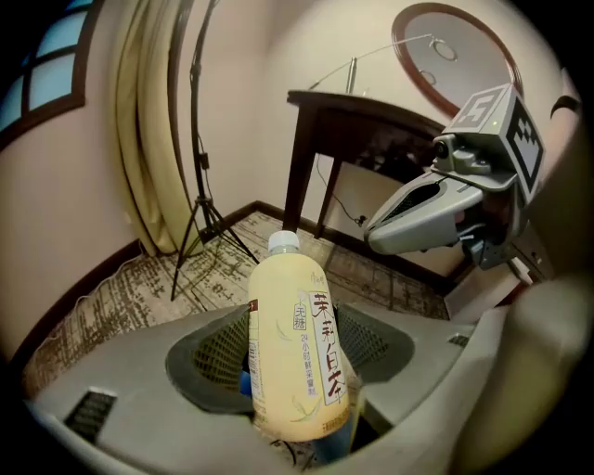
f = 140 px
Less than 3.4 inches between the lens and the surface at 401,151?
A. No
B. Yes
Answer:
A
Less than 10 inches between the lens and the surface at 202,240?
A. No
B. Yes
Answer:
A
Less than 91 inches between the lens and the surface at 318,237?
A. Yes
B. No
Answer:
A
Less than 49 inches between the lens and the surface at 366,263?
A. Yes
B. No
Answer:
A
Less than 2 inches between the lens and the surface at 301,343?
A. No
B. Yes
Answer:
A
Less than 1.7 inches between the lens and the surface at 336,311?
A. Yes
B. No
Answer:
B
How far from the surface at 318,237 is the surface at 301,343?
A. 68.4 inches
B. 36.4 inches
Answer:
B
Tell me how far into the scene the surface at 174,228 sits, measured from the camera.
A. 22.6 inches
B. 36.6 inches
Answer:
A
